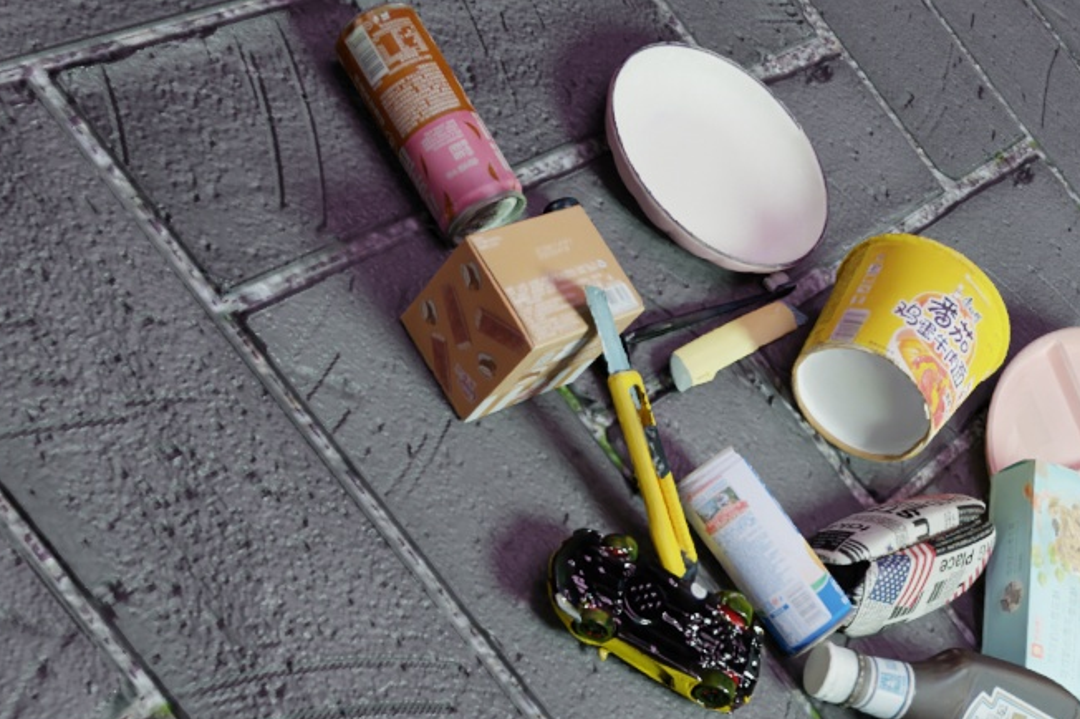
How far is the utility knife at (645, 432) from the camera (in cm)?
90.7
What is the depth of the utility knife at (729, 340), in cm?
107.1
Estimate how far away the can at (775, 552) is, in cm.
97.4
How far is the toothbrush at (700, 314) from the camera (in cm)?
106.8
